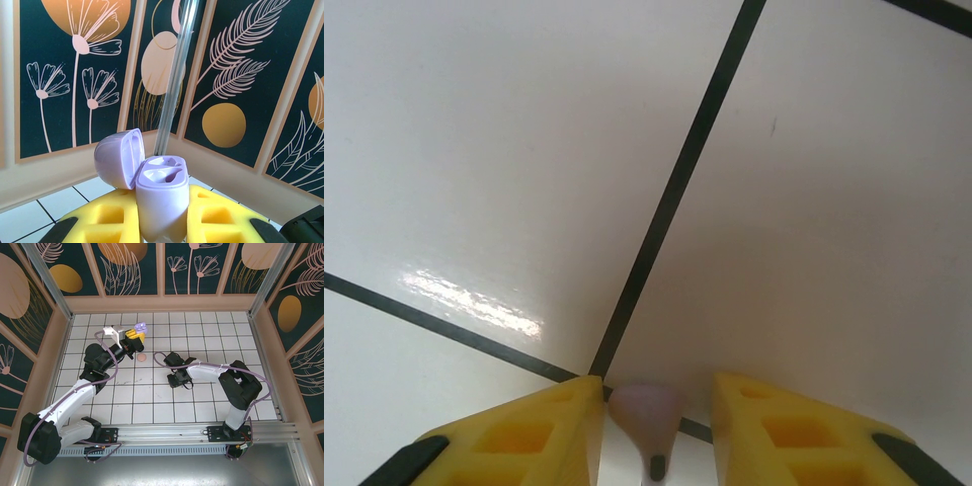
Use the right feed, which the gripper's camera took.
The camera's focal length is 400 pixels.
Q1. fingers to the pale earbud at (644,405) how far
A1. around 0.7 cm

